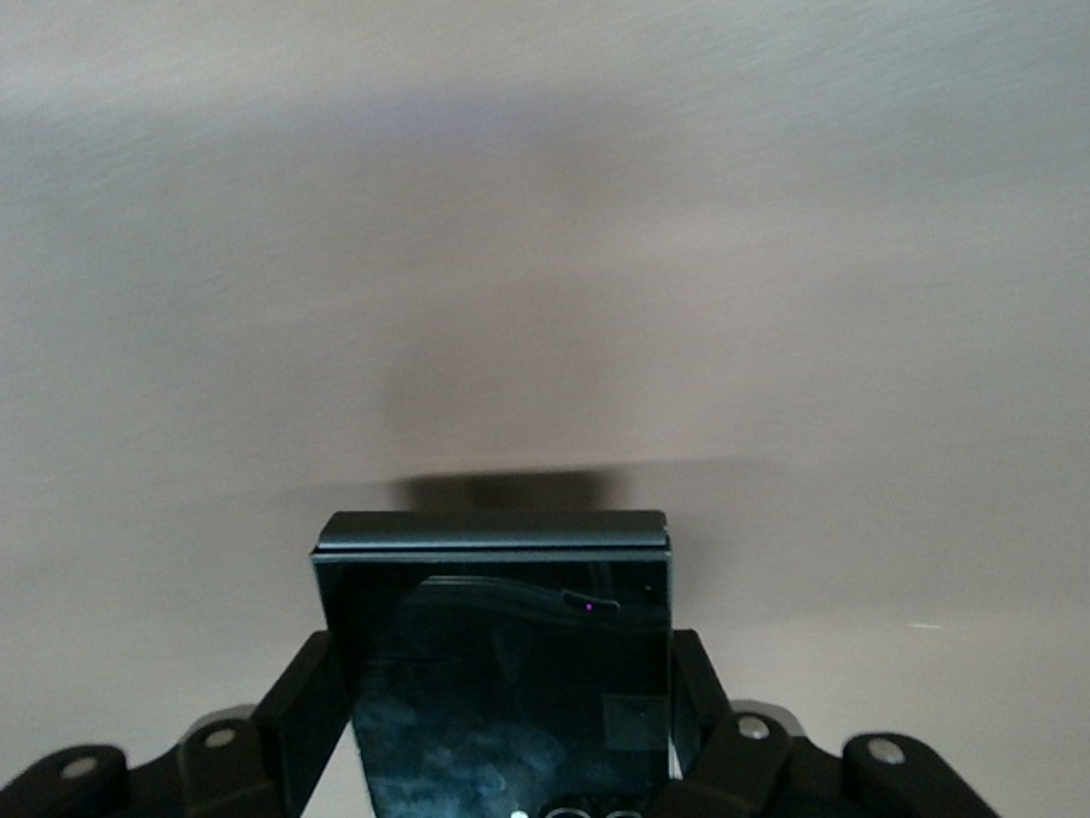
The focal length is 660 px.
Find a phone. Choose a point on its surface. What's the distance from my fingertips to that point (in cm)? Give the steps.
Where the fingertips would meet: at (505, 651), depth ≈ 16.4 cm
Phone: at (501, 638), depth ≈ 13.6 cm
Ahead = object depth − fingertip depth = 13.6 − 16.4 = -2.8 cm
Right of the fingertips ≈ 0.1 cm
Down from the fingertips ≈ -1.3 cm
Straight-line distance = √(ahead² + right² + down²) = √((-2.8)² + 0.1² + (-1.3)²) = 3.1 cm
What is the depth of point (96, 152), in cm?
12.5
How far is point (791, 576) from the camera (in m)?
0.167
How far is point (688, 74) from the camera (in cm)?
12.0
